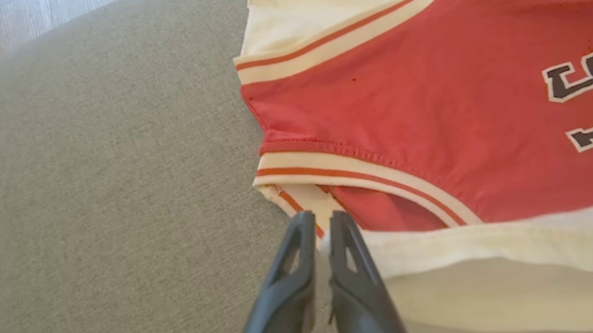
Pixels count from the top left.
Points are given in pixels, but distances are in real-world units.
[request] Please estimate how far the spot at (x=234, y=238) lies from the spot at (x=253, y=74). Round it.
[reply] Straight line: 9 cm.
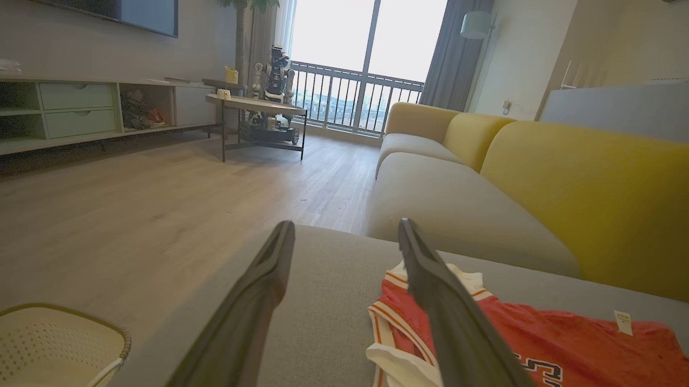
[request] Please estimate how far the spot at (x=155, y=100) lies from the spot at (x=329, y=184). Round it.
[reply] Straight line: 165 cm.
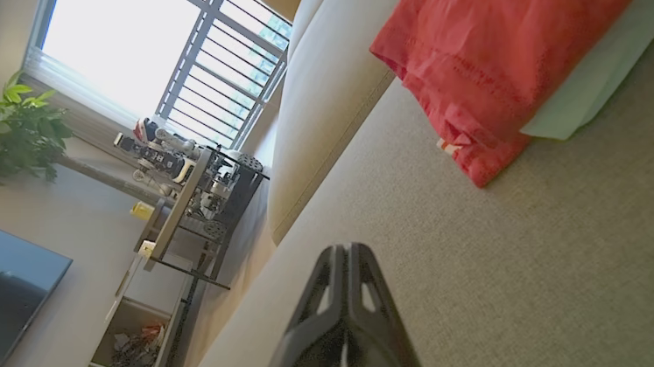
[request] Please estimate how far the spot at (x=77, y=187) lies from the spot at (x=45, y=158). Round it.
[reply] Straight line: 32 cm.
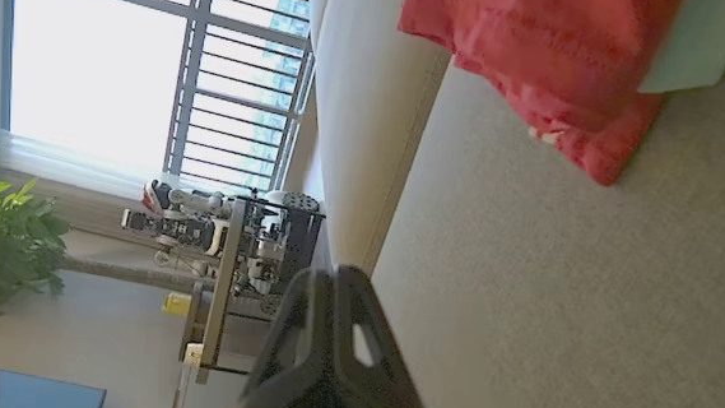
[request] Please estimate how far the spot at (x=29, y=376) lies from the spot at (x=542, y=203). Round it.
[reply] Straight line: 316 cm.
